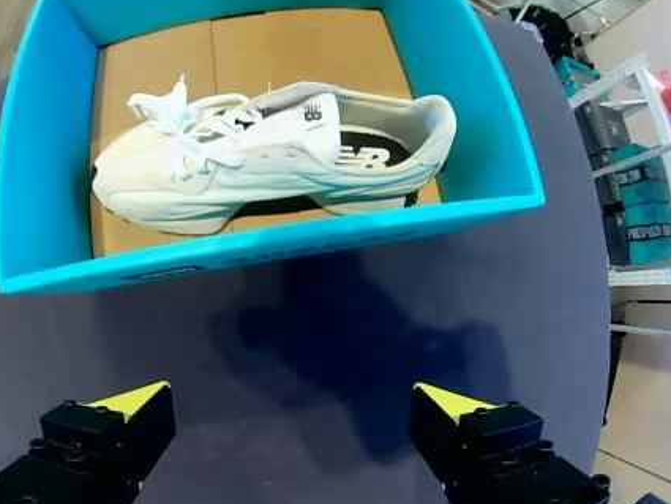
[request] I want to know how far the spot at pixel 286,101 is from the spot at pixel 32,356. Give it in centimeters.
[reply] It's about 36.6 cm.
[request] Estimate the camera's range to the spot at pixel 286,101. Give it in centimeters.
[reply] I'd estimate 21.0 cm.
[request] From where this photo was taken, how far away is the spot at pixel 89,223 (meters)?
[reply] Depth: 0.264 m.
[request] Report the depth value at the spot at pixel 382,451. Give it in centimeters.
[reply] 30.1 cm or so.
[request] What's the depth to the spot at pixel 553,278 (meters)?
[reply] Looks like 0.360 m.
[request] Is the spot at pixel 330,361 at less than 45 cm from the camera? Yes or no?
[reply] yes
